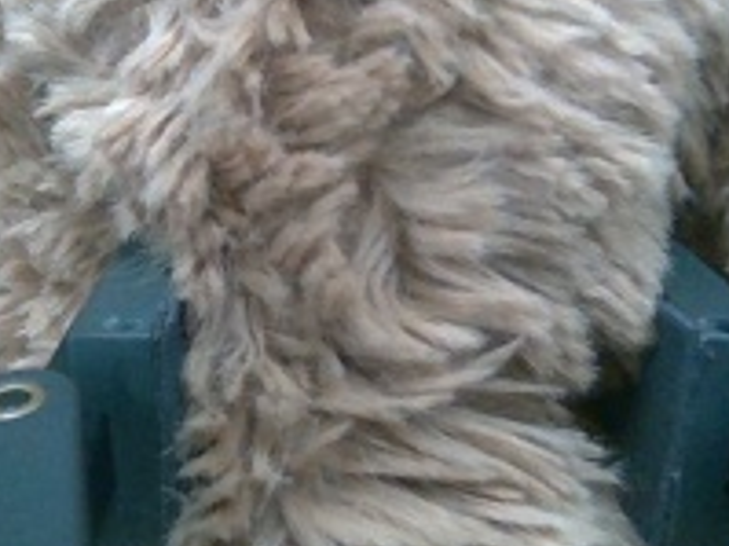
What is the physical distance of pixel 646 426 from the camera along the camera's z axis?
0.270ft

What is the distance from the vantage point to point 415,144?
0.078 m

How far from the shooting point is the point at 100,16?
84 millimetres

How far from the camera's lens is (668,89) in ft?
0.262

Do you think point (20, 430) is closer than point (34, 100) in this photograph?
Yes

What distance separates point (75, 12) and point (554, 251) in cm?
5.7

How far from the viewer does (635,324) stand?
80 millimetres

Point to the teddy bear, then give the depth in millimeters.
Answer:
(408,382), 78 millimeters

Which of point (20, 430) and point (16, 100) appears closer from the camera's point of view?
point (20, 430)

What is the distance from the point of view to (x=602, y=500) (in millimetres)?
84

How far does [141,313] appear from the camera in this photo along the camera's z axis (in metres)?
0.075

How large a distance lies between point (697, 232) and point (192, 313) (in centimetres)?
5.9

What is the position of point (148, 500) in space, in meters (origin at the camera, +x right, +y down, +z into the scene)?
(-0.021, 0.022, 0.077)

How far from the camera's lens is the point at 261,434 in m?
0.078

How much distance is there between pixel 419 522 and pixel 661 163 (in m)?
0.042

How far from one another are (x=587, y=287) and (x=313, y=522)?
35 mm

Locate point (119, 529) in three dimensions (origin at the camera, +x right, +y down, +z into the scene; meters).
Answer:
(-0.024, 0.025, 0.078)
